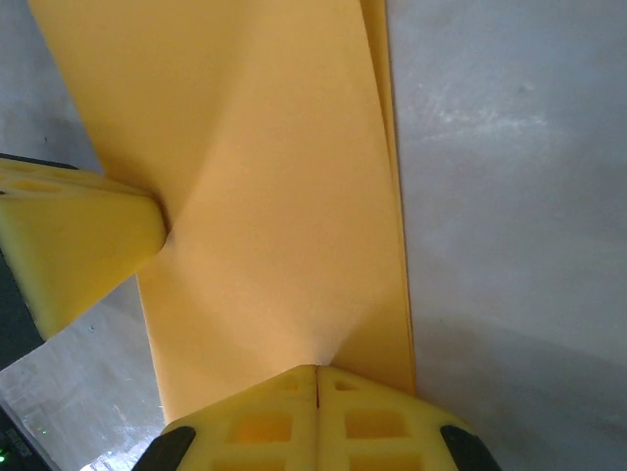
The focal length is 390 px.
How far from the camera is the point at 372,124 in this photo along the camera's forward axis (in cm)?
6.8

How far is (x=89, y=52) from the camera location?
0.365ft

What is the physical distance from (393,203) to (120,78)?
0.086 m

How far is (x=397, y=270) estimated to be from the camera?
73 mm

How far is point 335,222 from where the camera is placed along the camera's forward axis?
0.257 ft

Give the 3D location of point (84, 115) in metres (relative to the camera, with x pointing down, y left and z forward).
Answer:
(-0.040, 0.074, 0.124)

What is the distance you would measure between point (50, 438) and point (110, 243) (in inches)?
11.07

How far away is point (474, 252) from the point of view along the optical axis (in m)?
0.064

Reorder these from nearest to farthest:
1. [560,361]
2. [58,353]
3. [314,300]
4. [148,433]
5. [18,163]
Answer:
[560,361] → [314,300] → [18,163] → [148,433] → [58,353]

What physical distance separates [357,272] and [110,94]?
90 millimetres

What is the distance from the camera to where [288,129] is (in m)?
0.079

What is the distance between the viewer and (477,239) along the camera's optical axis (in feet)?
0.206

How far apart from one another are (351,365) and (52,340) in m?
0.205

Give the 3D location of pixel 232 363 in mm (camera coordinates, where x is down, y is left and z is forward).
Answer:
(37, 24, 114)

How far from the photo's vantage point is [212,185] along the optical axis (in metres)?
0.097

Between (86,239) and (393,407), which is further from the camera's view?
(86,239)

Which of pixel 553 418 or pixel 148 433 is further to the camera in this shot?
pixel 148 433
